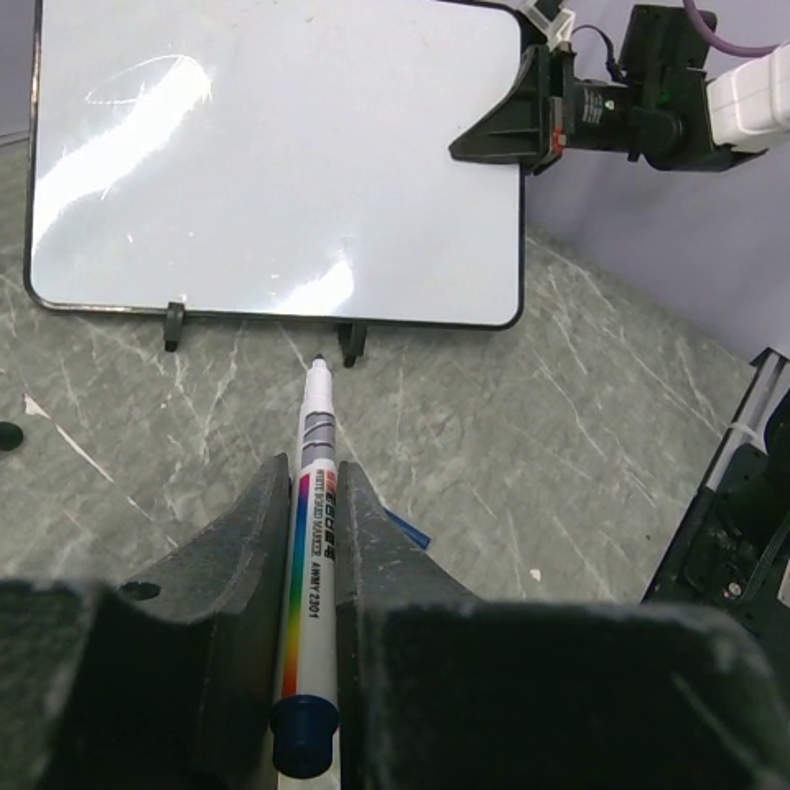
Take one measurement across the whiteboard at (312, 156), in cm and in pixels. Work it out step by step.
Physical size ≈ 38.0 cm
Endpoints: (33, 144), (482, 164)
Size in the image = √((482 − 33)² + (164 − 144)²) = 449 px
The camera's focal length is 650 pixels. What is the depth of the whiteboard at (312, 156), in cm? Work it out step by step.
Distance = focal length × physical size / size in the image = 650 × 38.0 / 449 = 55.0 cm
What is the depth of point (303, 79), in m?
0.56
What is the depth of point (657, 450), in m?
0.59
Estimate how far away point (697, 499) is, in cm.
56.2
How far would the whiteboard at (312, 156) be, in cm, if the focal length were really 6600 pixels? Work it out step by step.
Distance = focal length × physical size / size in the image = 6600 × 38.0 / 449 = 558.6 cm
